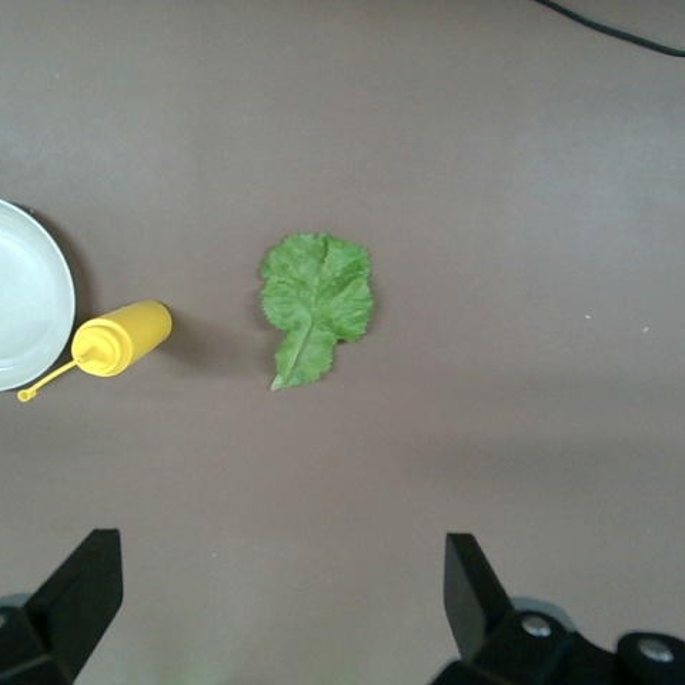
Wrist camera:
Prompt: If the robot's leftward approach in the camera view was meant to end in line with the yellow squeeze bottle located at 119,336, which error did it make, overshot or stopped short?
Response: Stopped short.

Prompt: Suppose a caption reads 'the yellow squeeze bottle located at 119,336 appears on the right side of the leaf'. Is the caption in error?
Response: Yes.

